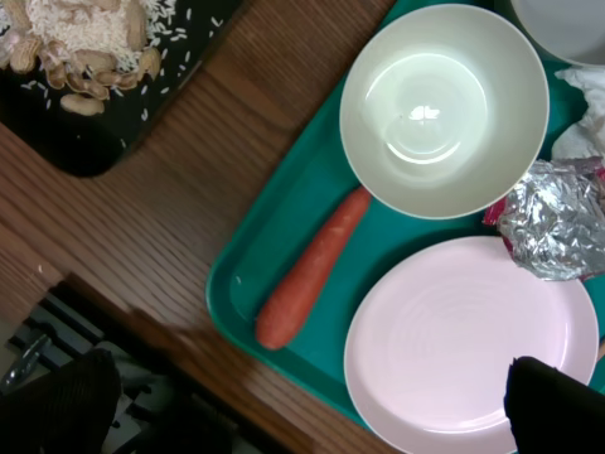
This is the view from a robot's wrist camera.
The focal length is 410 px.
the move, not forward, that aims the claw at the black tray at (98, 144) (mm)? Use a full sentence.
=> Aiming the tool tip at the black tray at (98, 144) without moving forward requires 148 mm to the left and 0 mm up.
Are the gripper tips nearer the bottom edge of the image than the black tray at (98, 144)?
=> Yes.
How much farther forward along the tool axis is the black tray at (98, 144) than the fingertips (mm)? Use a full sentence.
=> To be level with the black tray at (98, 144), the gripper must still advance 206 mm.
